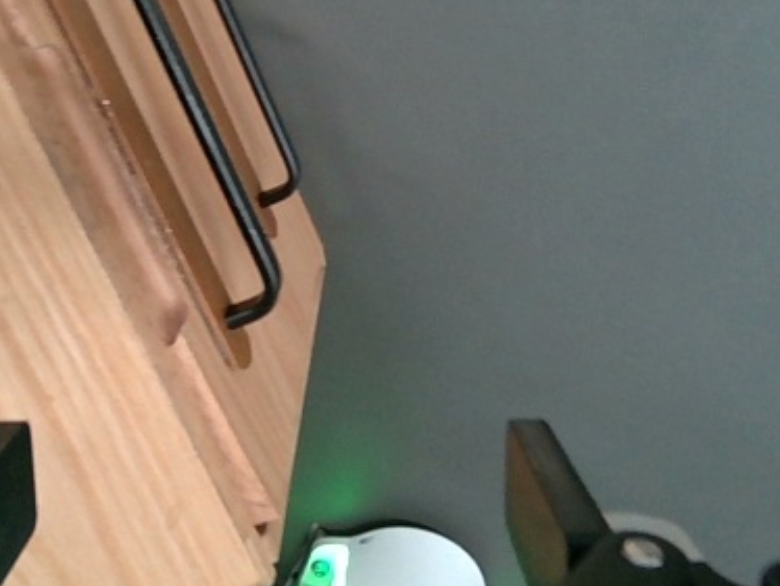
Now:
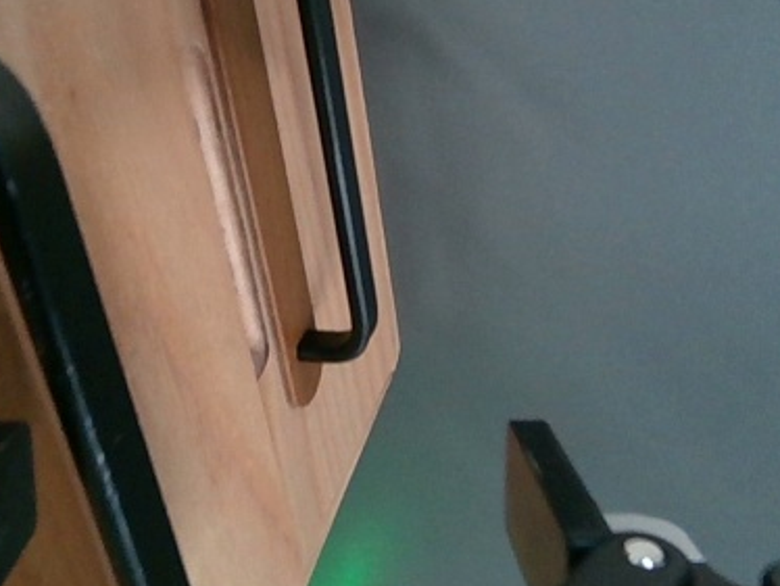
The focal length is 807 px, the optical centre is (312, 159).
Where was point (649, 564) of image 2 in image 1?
on the gripper
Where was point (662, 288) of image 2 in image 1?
[471, 140]
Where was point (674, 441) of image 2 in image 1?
[519, 245]
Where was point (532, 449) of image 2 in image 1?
on the gripper
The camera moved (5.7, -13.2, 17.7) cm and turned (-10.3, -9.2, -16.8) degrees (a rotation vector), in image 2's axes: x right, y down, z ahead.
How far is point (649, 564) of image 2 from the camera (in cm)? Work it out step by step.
Same point in image 1: it moves with the camera, so can't triangulate
Depth ≈ 9.2 cm
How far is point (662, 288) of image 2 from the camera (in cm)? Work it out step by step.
Same point in image 1: (471, 140)
Lens distortion: small
Corrected for the turn = (471, 140) rotated by (10.3, 9.2, 16.8) degrees = (634, 60)
Shift in y = 60 - 288 = -228 px
Pixels from centre = 60 - 159 = -99 px
Depth = (focal length × move down - pixels from centre × move ahead) / shift = (807 × (-13.2) - (-99) × 17.7) / (-228) = (-10652.4 - (-1752.3)) / (-228) = -8900.1 / (-228) = 39.0 cm
